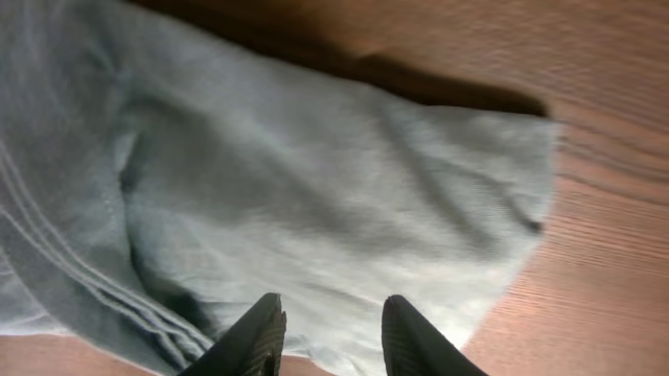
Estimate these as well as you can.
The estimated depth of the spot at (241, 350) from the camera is 6 centimetres.
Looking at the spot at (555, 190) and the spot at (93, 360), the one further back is the spot at (93, 360).
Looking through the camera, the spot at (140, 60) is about 10 centimetres away.
